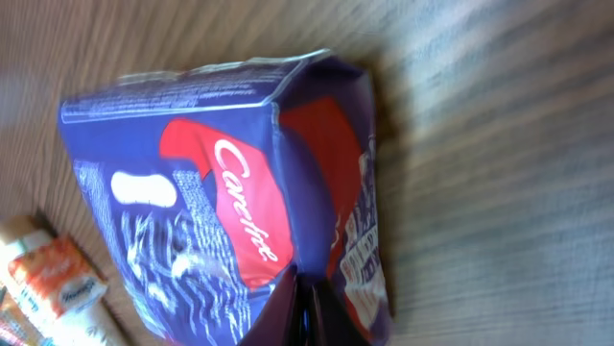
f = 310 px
the surface at (50,240) range from camera (centimeters)	34.0
camera range gap the surface at (88,210) over the surface at (253,192) (centimeters)	18.9
dist the surface at (253,192) to the surface at (358,222) (centimeters)	3.9
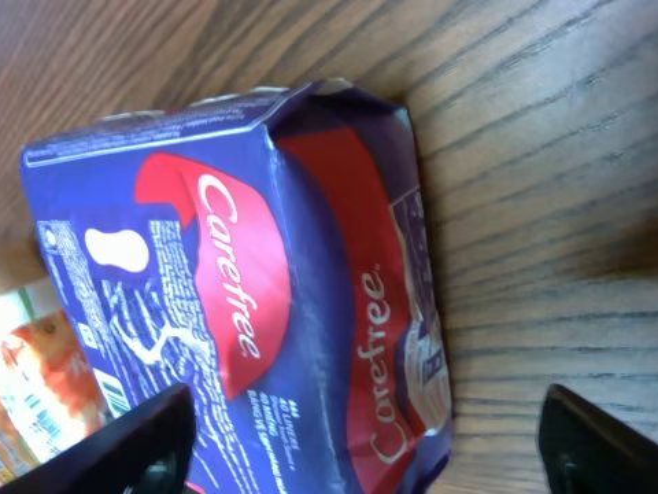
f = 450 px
the surface at (172,121) range from camera (centimeters)	10.2
camera range gap the surface at (7,360) over the surface at (98,232) (centimeters)	10.4
dist the surface at (498,380) to the surface at (98,232) (centimeters)	12.2
